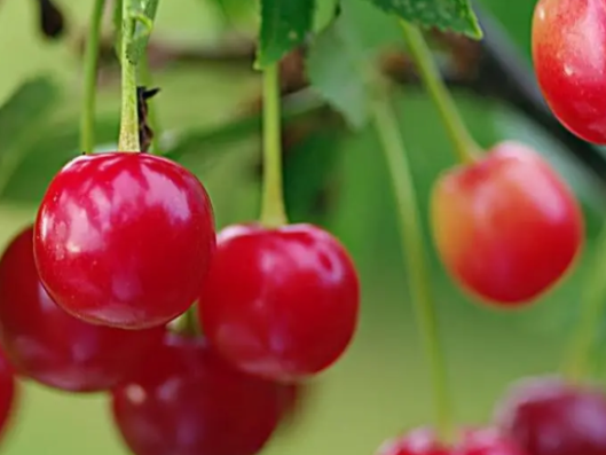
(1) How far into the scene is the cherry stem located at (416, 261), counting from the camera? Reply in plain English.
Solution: The cherry stem located at (416, 261) sits about 255 mm away.
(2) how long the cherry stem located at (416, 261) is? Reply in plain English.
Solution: Best guess, 45 mm.
